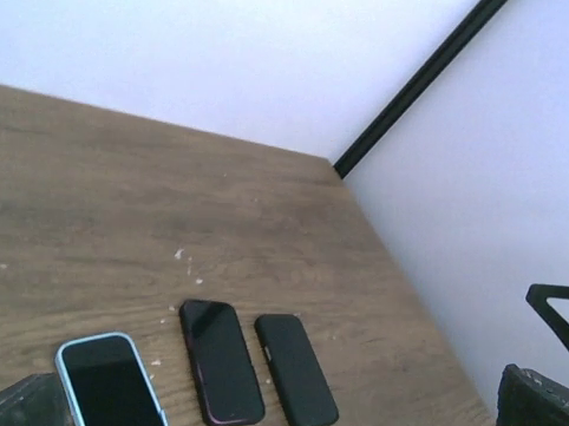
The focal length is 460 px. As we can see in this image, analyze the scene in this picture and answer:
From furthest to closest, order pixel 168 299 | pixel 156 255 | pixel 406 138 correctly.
pixel 406 138
pixel 156 255
pixel 168 299

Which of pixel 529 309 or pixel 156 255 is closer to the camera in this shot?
pixel 156 255

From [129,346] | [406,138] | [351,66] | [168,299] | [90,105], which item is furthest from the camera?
[406,138]

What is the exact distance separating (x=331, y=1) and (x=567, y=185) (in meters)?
0.499

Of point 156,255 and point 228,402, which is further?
point 156,255

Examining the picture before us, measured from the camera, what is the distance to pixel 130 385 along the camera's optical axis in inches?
17.06

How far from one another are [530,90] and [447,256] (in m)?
0.339

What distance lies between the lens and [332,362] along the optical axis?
0.631 m

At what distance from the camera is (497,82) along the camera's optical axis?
0.887m

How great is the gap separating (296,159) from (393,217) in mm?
247

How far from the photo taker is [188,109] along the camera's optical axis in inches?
31.93

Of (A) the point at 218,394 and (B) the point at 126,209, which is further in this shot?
(B) the point at 126,209

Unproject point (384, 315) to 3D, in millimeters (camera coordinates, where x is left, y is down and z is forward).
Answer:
(-170, 175, 785)

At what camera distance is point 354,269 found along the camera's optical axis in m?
0.827

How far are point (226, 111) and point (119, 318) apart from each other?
476mm

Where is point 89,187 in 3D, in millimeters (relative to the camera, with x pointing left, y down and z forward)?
(251, -33, 591)

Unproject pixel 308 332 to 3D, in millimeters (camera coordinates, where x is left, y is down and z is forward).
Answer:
(-34, 168, 645)

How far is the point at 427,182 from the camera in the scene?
970 millimetres

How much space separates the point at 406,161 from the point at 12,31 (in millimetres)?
756

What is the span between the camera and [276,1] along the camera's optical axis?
720 mm

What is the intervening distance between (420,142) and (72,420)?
0.836 meters

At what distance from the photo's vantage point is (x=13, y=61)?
623mm

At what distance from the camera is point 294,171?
37.43 inches
